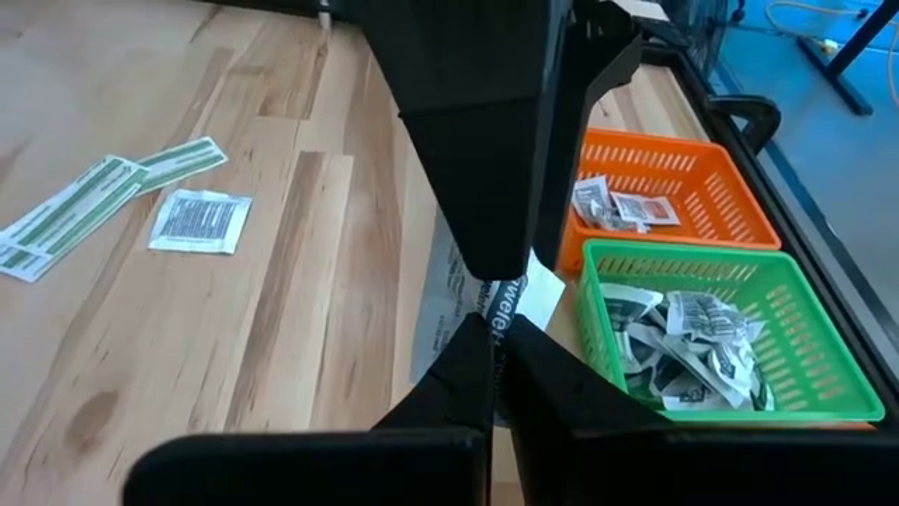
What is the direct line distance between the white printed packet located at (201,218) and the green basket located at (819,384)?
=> about 41.4cm
